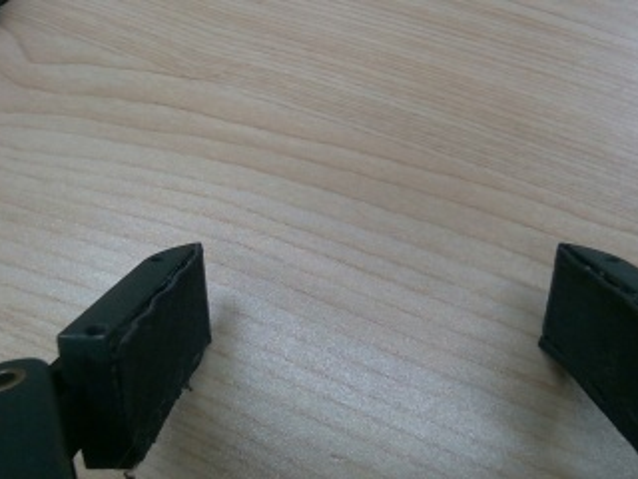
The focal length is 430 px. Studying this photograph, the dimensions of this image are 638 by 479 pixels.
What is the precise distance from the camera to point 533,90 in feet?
0.445

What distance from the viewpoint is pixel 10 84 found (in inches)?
5.70

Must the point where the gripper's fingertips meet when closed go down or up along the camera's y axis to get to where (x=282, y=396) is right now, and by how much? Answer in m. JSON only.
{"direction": "down", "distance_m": 0.026}

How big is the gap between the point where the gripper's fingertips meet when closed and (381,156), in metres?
0.036

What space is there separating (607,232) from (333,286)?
0.244 feet

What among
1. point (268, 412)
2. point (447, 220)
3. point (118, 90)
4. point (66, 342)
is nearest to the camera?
point (66, 342)

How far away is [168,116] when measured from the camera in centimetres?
13.5

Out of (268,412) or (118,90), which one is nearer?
(268,412)

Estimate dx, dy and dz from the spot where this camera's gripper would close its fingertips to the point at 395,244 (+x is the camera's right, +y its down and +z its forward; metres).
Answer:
(0.006, -0.007, 0.000)

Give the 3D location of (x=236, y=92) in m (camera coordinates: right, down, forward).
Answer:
(-0.026, -0.047, 0.140)

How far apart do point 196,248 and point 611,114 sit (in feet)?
0.426

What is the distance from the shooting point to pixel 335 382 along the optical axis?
3.77 inches

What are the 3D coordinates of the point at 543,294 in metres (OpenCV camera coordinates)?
(0.055, 0.014, 0.104)

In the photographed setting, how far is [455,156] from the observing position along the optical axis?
125 mm

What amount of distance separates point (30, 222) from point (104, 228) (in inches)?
0.80

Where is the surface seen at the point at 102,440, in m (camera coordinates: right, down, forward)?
(-0.031, 0.029, 0.063)

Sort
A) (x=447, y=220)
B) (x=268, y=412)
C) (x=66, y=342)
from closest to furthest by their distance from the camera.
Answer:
(x=66, y=342), (x=268, y=412), (x=447, y=220)

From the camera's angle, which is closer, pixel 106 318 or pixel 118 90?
pixel 106 318

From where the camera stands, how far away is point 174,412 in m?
0.095

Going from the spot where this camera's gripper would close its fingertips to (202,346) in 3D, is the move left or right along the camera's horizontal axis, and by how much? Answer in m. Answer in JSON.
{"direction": "left", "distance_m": 0.040}

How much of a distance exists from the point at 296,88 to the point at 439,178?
55 mm

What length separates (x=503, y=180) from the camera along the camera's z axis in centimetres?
12.0

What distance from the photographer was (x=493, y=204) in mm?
116

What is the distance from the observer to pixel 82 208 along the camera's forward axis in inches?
4.75

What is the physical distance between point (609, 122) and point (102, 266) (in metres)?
0.151

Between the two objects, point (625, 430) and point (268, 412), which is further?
point (268, 412)
